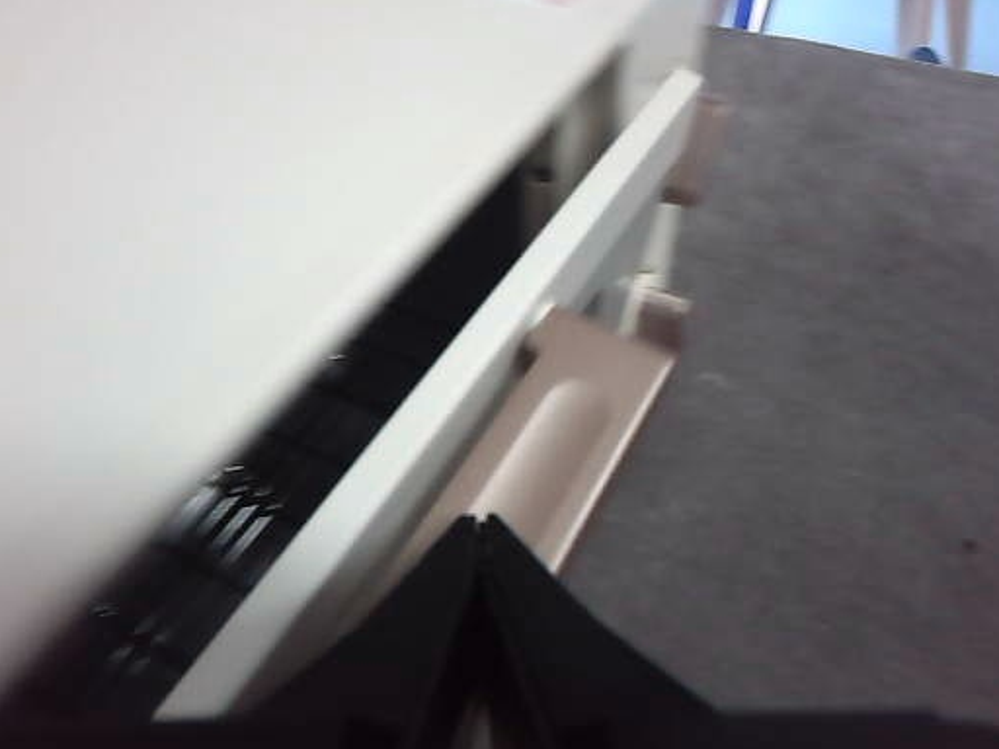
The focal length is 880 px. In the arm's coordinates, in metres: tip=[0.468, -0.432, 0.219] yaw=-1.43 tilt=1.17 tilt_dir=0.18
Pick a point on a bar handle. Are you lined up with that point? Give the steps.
Bar handle: at (590, 428)
Where the gripper would land, going straight down: (484, 580)
Error right in the picture ≈ 0.018 m
Error up in the picture ≈ 0.033 m
Picture right, in the arm's axes = (cos(yaw), sin(yaw)) = (cos(-1.43), sin(-1.43)) = (0.140, -0.990)
Picture up, in the arm's axes = (-sin(yaw), cos(yaw)) = (0.990, 0.140)
Move = error right · picture right + error up · picture up = 0.018 · (0.140, -0.990) + 0.033 · (0.990, 0.140) = (0.035, -0.013) m
Target = tip + move = (0.468, -0.432) + (0.035, -0.013) = (0.503, -0.445) m
Distance to move = √(0.035² + (-0.013)²) = 0.037 m
Lined up (within 0.02 m)? 0.037 ≥ 0.02, so no
